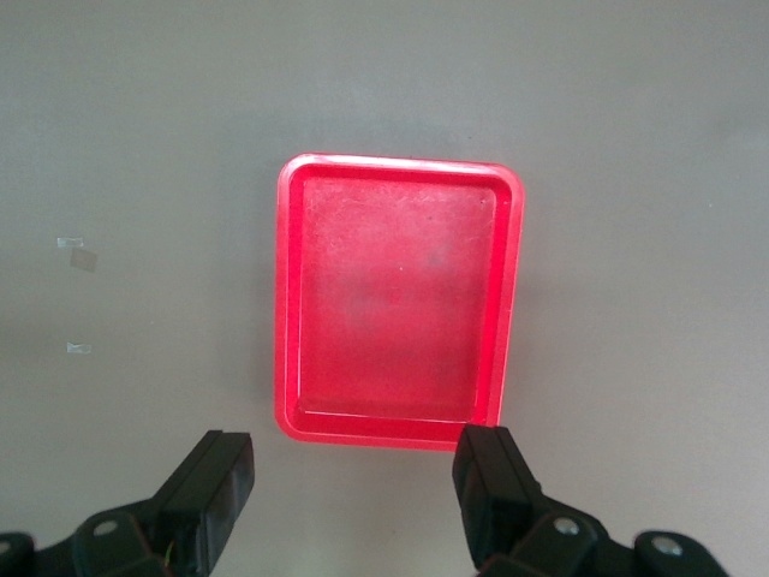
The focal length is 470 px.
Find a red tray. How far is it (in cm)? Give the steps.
Location: (399, 247)
Opposite edges: (386, 445), (402, 158)
Size in the image = sqrt((402 - 386)^2 + (445 - 158)^2) = 287 px
Actual size: about 33.2 cm
Distance = focal length * actual size / size in the image = 470 * 33.2 / 287 = 54.4 cm
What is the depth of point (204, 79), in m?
0.51
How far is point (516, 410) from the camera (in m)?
0.57
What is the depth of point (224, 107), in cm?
51.4
